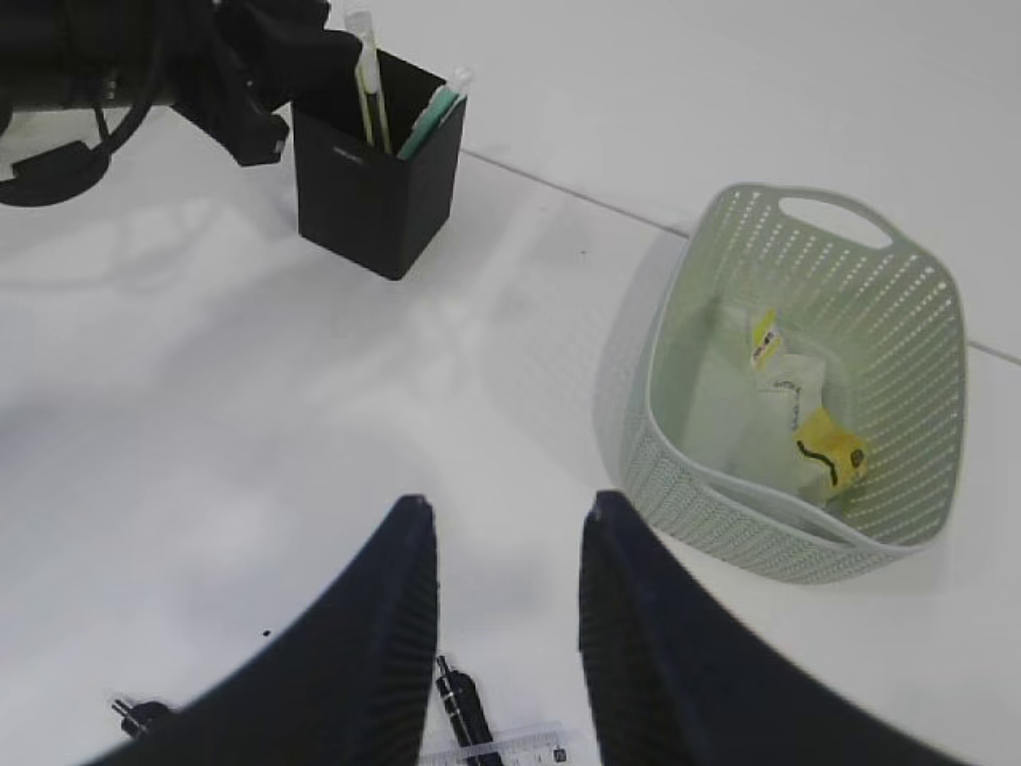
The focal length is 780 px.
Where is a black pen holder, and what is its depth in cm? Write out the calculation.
Location: (374, 208)
Opposite edges: (296, 151), (454, 175)
Span in pixels = sqrt((454 - 296)**2 + (175 - 151)**2) = 160 px
Real span ~ 9.5 cm
Distance = focal length * real span / span in pixels = 780 * 9.5 / 160 = 46.3 cm
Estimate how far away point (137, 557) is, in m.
0.37
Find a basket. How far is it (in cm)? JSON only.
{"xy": [870, 310], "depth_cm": 48.8}
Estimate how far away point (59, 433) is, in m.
0.40
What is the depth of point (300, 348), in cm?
45.4
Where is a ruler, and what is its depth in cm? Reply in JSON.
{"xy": [516, 742], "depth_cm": 34.9}
